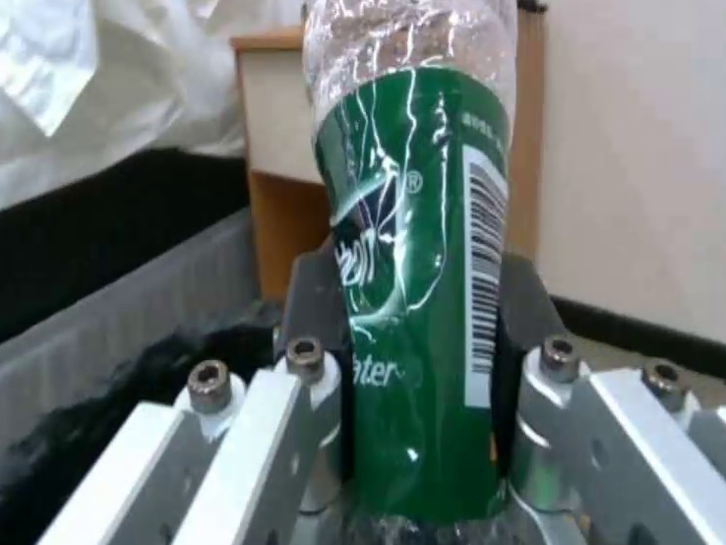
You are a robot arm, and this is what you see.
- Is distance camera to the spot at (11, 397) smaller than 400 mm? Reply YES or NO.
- NO.
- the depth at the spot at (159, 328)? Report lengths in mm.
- 786 mm.
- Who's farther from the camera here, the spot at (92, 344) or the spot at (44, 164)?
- The spot at (92, 344).
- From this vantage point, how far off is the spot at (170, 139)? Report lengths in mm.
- 768 mm.
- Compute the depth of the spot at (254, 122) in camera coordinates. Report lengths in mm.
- 781 mm.
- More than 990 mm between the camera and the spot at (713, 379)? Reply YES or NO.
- NO.
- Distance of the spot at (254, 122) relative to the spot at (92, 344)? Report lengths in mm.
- 351 mm.
